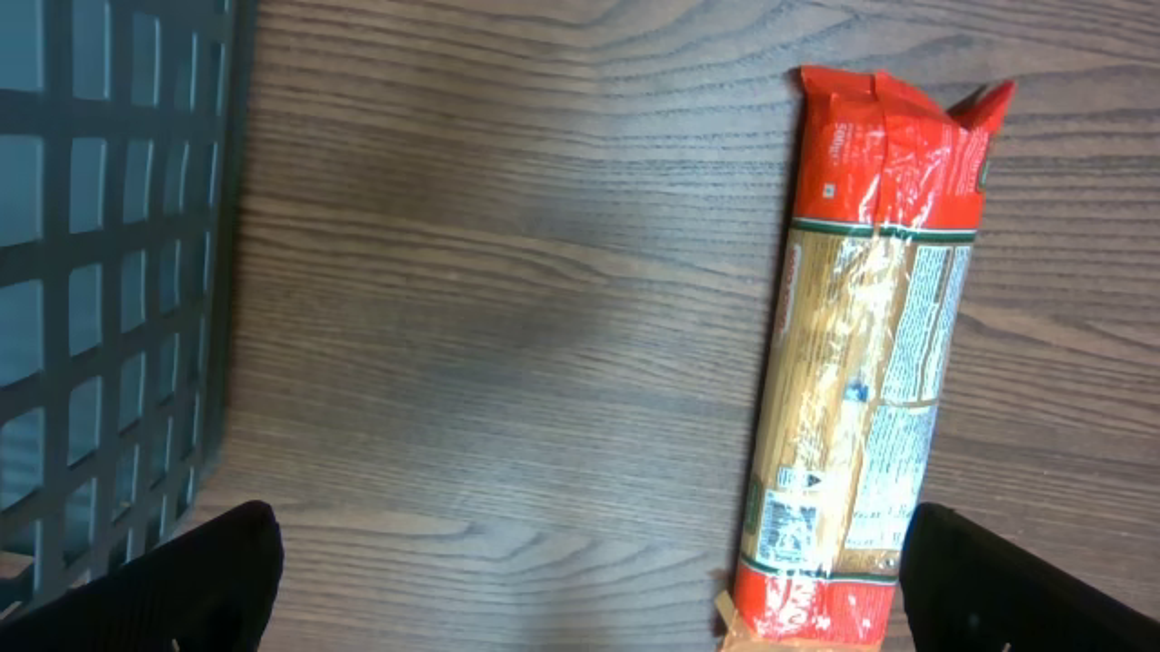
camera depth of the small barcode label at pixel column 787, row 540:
30.0 cm.
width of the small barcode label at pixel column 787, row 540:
2.5 cm.
